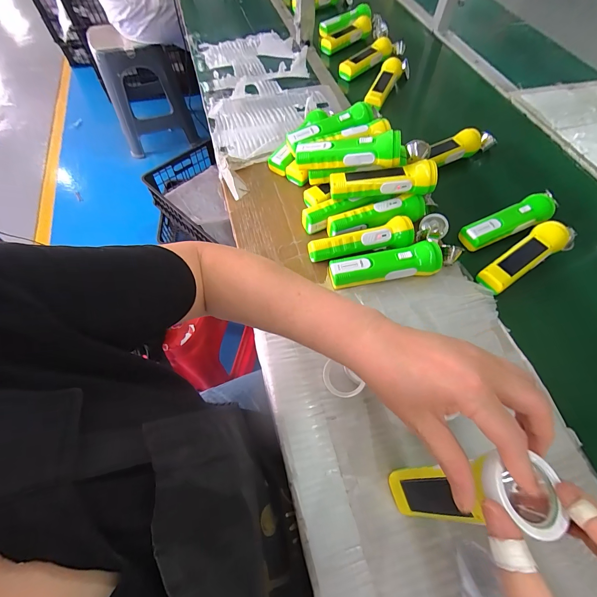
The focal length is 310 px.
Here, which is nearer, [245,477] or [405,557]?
[245,477]

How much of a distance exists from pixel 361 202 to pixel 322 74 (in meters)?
0.434

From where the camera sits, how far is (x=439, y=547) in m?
0.316

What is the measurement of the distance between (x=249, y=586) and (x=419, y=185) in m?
0.487

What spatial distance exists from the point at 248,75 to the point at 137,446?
772 millimetres

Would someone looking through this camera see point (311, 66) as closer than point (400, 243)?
No

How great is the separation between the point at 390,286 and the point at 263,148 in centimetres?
37.0

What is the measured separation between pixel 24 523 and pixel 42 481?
16 mm

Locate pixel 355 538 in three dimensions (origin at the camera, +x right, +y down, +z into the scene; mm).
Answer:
(59, 248, 319)

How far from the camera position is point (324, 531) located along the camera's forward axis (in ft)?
1.062

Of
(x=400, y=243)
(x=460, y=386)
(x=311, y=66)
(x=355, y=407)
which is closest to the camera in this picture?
(x=460, y=386)

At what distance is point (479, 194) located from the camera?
2.081 feet

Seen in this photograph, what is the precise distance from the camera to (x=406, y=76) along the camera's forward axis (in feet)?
2.323

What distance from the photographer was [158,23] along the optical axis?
1.009m

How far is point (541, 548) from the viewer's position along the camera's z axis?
1.035ft

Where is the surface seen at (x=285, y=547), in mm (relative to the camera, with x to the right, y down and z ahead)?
(-15, 286, 355)

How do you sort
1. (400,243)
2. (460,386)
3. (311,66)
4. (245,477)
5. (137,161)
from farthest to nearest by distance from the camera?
(137,161) > (311,66) > (400,243) > (245,477) > (460,386)

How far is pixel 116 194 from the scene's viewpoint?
5.376 feet

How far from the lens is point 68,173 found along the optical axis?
1.569m

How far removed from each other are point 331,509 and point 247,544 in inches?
5.54

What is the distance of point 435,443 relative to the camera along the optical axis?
21.5cm

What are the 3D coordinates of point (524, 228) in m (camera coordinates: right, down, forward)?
(0.357, -0.111, 0.488)

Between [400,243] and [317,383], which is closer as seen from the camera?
[317,383]
